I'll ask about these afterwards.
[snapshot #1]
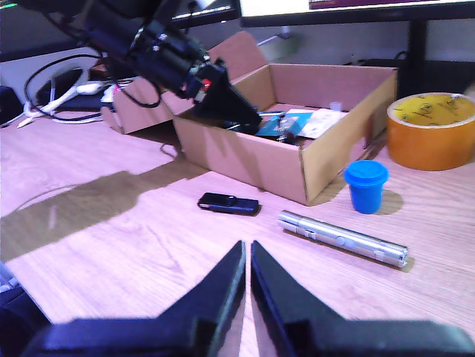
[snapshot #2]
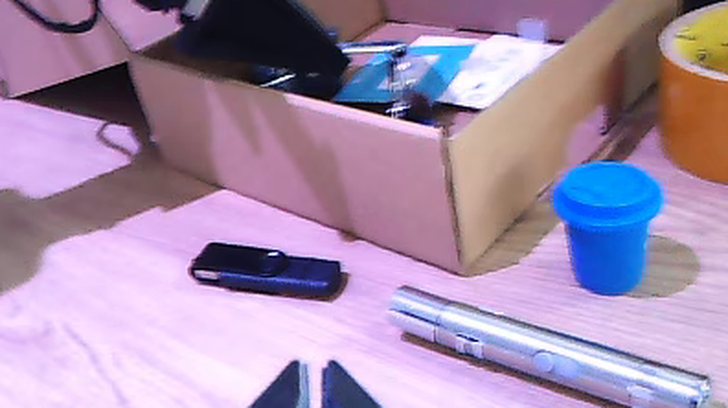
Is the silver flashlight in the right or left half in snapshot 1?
Right
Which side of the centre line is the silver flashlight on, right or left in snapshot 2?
Right
